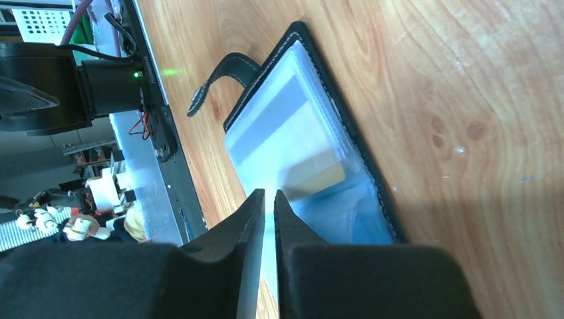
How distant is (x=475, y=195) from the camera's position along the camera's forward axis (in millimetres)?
85

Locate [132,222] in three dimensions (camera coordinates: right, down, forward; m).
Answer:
(-0.451, 0.197, 0.870)

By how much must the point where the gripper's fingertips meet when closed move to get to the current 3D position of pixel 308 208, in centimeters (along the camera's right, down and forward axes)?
(2.0, 0.5, -1.2)

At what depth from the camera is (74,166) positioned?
4.431m

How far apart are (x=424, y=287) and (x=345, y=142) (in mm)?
86

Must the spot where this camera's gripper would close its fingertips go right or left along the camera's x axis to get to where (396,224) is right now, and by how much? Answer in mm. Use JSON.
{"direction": "right", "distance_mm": 50}

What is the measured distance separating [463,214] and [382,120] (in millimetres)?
40

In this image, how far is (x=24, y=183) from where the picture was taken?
3930mm

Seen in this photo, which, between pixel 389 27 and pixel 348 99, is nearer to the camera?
pixel 389 27

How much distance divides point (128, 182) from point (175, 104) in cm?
56.2

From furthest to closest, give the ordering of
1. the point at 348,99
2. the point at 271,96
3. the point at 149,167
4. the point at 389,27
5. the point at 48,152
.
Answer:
1. the point at 48,152
2. the point at 149,167
3. the point at 271,96
4. the point at 348,99
5. the point at 389,27

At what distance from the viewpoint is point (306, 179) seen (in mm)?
134

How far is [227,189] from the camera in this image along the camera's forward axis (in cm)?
24.1

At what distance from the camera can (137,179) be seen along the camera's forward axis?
64.4 cm

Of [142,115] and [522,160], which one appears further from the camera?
[142,115]

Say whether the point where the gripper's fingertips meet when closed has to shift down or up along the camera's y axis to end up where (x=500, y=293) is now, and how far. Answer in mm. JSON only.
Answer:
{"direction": "down", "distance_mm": 22}

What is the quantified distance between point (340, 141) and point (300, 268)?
0.285ft

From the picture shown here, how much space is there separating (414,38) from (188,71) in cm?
20.4

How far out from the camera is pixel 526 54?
2.71 inches

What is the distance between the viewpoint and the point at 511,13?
0.069 meters

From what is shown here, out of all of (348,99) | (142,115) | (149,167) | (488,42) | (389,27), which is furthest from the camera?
(149,167)

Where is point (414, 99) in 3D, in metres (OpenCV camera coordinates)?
(0.044, -0.019, 0.094)

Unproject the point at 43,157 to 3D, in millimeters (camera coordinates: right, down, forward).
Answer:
(-3408, 0, 4090)

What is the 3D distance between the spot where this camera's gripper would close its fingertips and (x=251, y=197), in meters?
0.021

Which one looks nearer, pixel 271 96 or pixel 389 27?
pixel 389 27

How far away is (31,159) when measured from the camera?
3977mm
